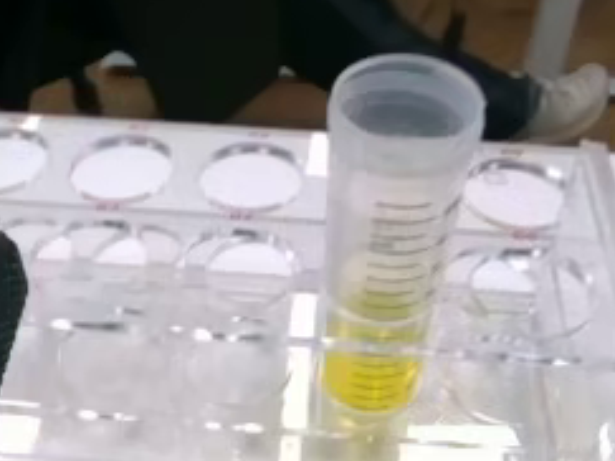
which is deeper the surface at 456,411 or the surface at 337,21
surface at 337,21
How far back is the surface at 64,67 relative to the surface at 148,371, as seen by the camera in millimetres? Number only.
704
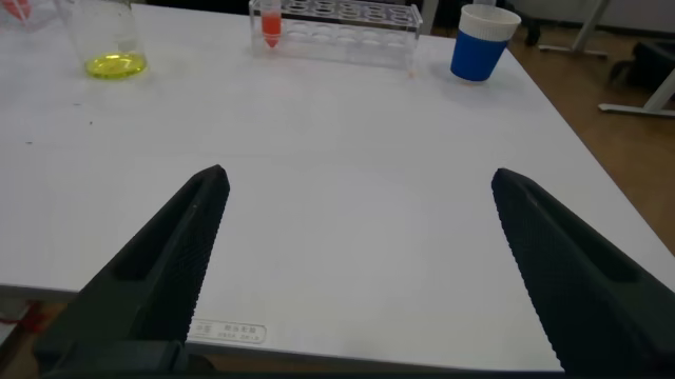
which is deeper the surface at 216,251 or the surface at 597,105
surface at 597,105
